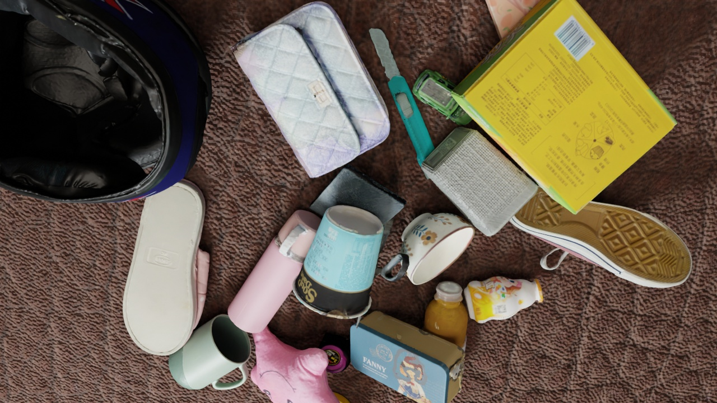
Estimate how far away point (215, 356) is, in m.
0.765
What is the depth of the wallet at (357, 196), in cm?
70.4
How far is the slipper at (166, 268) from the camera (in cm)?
76.0
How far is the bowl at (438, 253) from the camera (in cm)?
71.9
